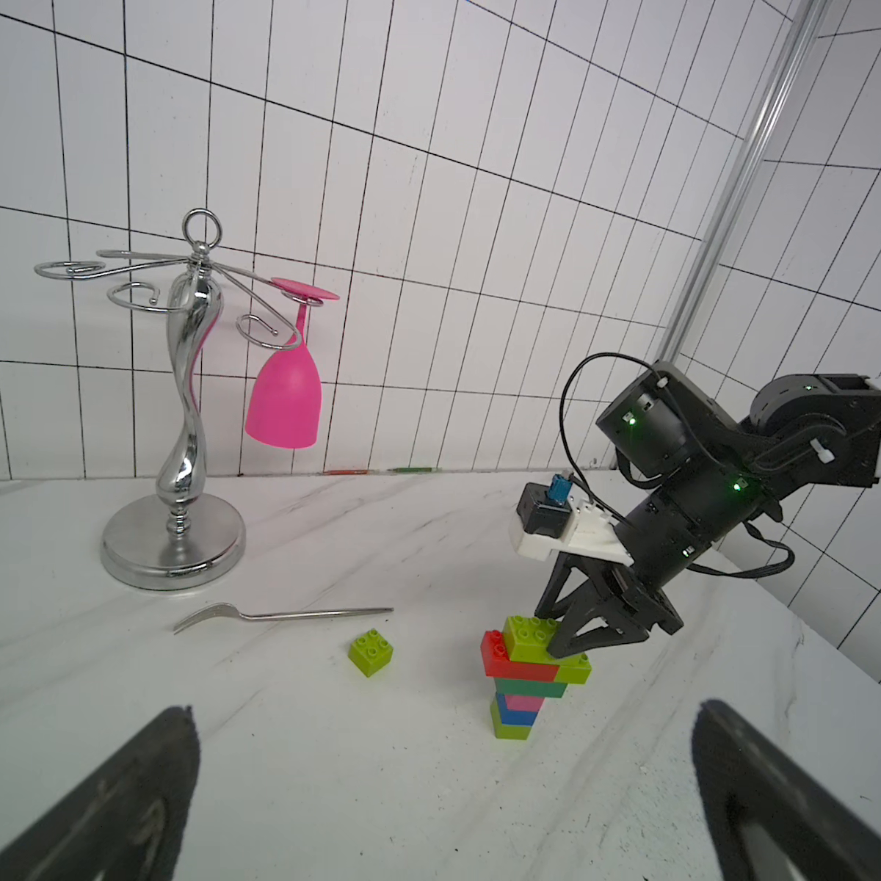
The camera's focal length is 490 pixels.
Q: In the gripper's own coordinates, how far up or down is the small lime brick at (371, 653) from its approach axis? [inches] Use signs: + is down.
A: 11.9
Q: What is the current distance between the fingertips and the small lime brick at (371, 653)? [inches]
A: 16.5
